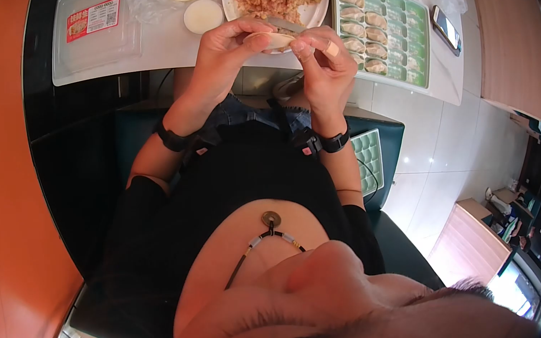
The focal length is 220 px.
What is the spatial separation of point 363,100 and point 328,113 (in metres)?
1.149

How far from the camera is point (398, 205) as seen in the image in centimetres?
176.5

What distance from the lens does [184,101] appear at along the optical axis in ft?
0.878

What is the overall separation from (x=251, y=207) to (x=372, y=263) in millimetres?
190

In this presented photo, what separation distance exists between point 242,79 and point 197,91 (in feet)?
3.013

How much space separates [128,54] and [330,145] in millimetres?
434

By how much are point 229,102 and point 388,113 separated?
3.889 ft

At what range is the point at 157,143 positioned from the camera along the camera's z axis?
1.062ft

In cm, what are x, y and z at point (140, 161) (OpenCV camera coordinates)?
(-23.3, -1.2, 34.3)

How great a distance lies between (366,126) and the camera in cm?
82.0

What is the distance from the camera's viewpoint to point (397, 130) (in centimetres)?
85.5

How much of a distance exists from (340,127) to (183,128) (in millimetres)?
243

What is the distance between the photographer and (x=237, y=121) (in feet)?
1.802

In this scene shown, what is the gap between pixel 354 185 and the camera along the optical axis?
42.0cm

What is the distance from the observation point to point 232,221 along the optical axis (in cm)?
23.3

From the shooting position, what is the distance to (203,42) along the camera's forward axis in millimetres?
228

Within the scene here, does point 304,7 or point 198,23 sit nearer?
point 198,23

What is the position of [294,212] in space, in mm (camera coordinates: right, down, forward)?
(29, 53, 261)

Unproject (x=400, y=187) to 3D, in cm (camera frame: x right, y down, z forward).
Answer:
(115.4, 16.7, 168.4)
